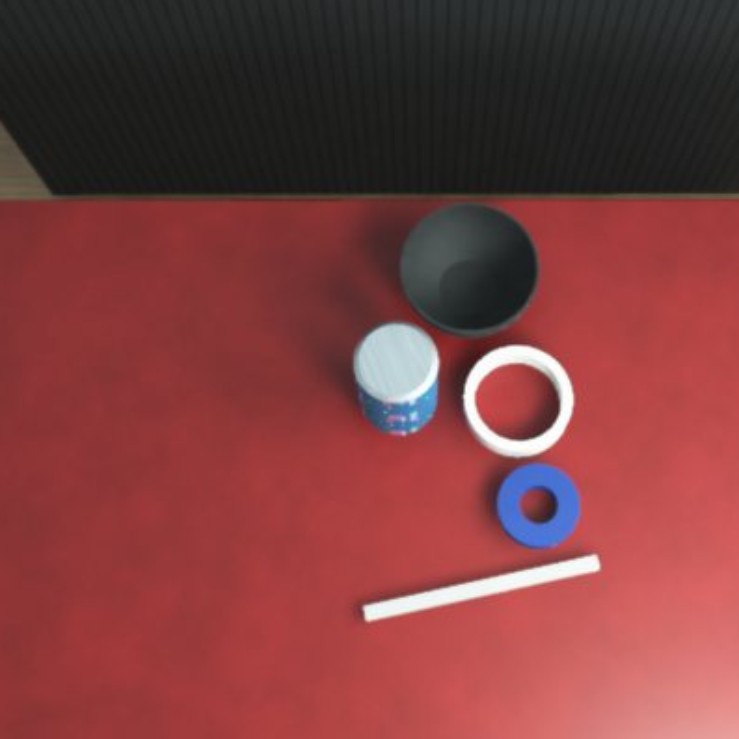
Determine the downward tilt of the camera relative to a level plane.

74°.

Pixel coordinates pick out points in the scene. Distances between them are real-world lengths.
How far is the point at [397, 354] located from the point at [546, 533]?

20.1cm.

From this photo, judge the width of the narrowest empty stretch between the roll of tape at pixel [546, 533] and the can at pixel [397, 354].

8.3cm.

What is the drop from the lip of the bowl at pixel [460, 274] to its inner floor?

5.4cm.

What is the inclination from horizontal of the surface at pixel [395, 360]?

0°.

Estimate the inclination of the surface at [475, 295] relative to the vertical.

90°.

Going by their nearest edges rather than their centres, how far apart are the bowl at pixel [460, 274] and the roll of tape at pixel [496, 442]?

1.5cm.

